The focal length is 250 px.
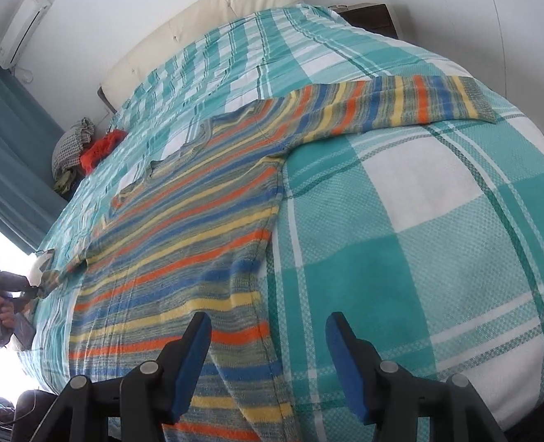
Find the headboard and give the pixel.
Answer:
(198, 23)

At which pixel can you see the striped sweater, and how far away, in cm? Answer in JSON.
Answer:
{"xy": [190, 233], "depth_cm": 25.3}

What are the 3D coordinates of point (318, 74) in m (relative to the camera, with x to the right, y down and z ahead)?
(0.075, -0.238, 0.355)

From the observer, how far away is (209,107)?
0.514m

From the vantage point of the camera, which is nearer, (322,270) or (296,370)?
(296,370)

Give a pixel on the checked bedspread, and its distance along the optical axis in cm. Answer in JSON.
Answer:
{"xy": [407, 216], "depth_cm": 15.6}

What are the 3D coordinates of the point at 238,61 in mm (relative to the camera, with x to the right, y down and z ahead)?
(-133, -670, 897)

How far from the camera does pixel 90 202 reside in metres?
0.691

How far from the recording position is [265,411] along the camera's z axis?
0.119 m

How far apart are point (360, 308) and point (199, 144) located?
371 mm

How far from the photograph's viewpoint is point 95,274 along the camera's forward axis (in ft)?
1.068

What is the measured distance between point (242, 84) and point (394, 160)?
0.460m

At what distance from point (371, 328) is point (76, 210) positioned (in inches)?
41.42

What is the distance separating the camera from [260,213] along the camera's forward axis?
21.9 centimetres

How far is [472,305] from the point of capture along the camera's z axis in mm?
102

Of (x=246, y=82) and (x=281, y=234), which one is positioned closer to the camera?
(x=281, y=234)

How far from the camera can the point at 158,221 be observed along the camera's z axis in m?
0.307

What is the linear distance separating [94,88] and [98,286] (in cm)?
229.0

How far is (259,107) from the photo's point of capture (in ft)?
1.201

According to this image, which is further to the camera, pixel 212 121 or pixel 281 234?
pixel 212 121
